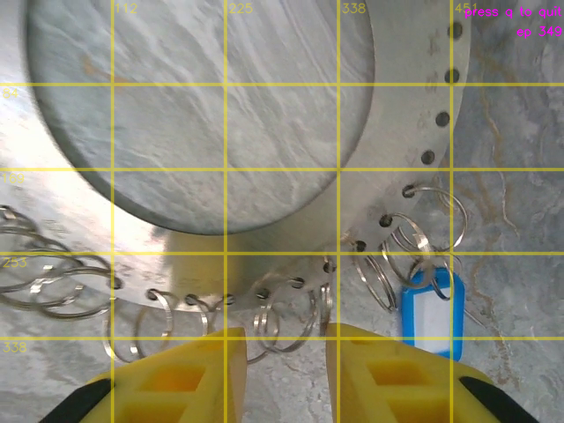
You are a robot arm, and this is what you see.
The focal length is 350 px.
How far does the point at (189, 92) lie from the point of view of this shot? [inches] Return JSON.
{"result_in": 3.6}
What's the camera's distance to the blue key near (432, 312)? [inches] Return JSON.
{"result_in": 4.9}
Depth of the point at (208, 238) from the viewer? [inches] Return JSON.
{"result_in": 4.1}
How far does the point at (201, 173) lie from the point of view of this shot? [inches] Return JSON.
{"result_in": 3.9}
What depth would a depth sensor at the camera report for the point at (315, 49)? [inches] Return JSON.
{"result_in": 3.6}
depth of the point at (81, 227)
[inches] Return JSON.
{"result_in": 3.9}
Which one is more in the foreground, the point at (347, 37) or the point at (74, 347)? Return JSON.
{"result": "point at (347, 37)"}
